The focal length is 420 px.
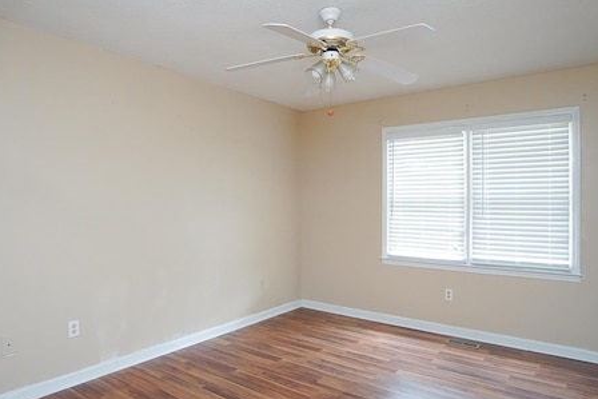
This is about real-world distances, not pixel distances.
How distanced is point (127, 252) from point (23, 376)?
1.08 metres

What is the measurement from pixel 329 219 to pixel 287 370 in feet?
6.98

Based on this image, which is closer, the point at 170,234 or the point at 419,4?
the point at 419,4

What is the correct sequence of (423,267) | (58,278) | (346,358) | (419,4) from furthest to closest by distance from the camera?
(423,267), (346,358), (58,278), (419,4)

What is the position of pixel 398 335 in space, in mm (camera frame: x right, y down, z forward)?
(991, 1361, 4194)

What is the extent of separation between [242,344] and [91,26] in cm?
293

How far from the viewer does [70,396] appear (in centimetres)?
286

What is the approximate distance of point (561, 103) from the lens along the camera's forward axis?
12.0 feet

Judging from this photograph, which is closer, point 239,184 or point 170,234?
point 170,234

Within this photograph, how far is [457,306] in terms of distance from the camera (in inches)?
165

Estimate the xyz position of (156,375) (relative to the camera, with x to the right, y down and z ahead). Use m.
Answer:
(-1.11, 1.37, 3.23)

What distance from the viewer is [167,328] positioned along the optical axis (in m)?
3.72

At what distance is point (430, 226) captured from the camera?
440cm

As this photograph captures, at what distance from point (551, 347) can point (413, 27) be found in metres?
3.23

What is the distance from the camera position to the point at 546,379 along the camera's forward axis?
3.21 m

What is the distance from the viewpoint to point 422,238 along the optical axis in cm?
446

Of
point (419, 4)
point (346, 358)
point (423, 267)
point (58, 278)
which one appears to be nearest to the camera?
point (419, 4)

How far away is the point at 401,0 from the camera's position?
239 centimetres

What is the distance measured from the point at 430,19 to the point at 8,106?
9.15 feet

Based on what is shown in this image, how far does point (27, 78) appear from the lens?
2.78 metres

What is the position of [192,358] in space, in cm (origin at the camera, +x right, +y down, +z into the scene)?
(-92, 137, 359)

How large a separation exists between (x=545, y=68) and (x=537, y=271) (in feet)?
5.85

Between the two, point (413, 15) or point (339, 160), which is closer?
point (413, 15)
